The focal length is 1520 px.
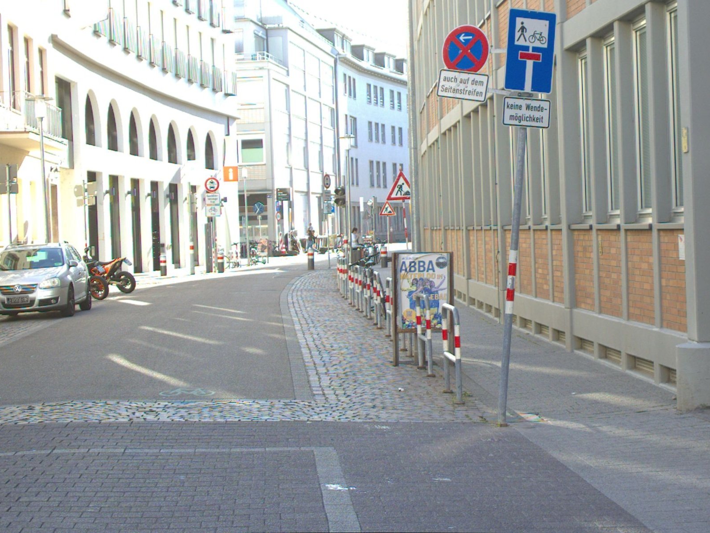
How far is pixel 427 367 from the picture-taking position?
16885 millimetres

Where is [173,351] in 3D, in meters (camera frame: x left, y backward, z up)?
(2.27, -19.04, -1.06)

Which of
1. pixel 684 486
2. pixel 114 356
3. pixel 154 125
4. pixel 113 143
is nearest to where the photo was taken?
pixel 684 486

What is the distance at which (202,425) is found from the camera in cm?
1185

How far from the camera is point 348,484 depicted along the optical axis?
9.23 metres

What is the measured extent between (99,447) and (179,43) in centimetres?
6096

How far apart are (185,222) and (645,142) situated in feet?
193

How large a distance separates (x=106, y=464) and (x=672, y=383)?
18.5 feet

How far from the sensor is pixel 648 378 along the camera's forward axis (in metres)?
14.3

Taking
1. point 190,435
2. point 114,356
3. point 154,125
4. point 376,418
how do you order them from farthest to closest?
point 154,125, point 114,356, point 376,418, point 190,435

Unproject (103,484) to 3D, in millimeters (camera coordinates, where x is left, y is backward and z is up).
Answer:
(1525, -9225, -1311)

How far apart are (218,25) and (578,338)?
6285cm

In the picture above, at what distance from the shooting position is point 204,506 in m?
8.53

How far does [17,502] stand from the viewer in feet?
28.2

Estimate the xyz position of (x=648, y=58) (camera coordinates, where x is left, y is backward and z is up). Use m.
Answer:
(-2.79, -14.43, 1.96)

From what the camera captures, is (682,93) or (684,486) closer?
(684,486)

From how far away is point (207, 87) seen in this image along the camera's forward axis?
75.4 m

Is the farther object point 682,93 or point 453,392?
point 453,392

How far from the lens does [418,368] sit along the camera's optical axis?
16.8 metres

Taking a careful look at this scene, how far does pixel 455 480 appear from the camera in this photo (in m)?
9.35

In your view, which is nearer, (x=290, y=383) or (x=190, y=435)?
(x=190, y=435)

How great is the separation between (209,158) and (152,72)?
31.3ft

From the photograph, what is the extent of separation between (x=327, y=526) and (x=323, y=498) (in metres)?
0.87
